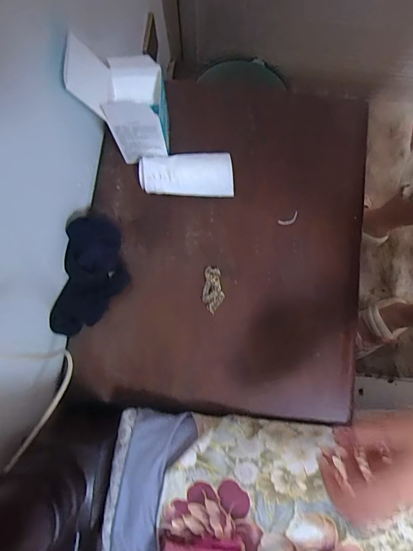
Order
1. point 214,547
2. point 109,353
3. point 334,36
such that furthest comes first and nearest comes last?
point 334,36
point 109,353
point 214,547

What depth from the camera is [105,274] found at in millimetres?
473

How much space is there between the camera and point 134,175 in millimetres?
528

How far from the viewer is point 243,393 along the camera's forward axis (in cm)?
48.2

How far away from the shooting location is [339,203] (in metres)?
0.52

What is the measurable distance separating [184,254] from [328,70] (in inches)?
27.97

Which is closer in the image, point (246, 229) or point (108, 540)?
point (108, 540)

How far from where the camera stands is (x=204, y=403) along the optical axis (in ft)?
1.57

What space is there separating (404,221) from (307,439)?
2.058ft

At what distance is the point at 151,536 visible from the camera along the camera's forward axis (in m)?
0.39

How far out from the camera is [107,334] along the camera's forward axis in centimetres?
47.6

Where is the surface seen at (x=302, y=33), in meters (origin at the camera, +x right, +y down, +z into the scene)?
(0.213, -0.537, 0.812)

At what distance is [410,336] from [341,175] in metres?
0.59

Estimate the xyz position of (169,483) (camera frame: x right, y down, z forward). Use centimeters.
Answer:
(-4.0, 22.5, 39.4)

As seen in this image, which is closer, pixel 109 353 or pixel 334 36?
pixel 109 353

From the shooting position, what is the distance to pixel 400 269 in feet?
3.18

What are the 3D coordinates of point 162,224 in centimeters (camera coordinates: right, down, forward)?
(-6.1, -7.2, 51.5)

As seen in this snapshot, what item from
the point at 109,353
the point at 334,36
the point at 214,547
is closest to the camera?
the point at 214,547

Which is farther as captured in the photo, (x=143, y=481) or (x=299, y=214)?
(x=299, y=214)

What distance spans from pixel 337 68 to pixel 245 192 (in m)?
0.62

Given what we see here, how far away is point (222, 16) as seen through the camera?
34.11 inches

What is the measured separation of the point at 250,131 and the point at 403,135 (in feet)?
2.24

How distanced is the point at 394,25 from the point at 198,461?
3.165 ft
